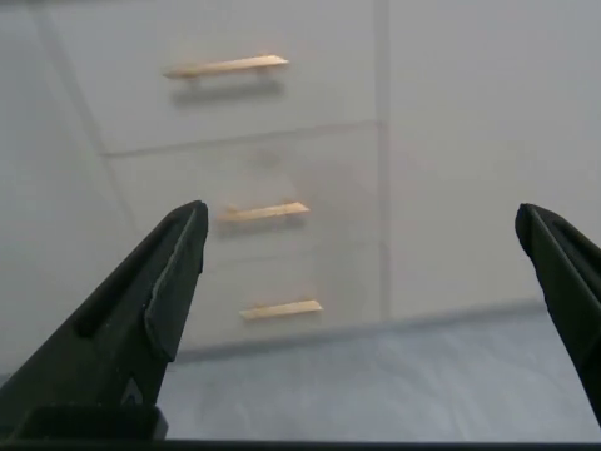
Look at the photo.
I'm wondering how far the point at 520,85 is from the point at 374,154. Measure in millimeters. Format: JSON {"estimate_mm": 231}
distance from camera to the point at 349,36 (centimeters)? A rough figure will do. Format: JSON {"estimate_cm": 51}
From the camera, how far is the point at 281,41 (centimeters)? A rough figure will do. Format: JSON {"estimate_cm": 52}
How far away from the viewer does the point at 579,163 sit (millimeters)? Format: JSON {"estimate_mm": 653}
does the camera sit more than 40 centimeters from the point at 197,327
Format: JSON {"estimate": true}
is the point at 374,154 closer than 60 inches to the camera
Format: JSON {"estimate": true}
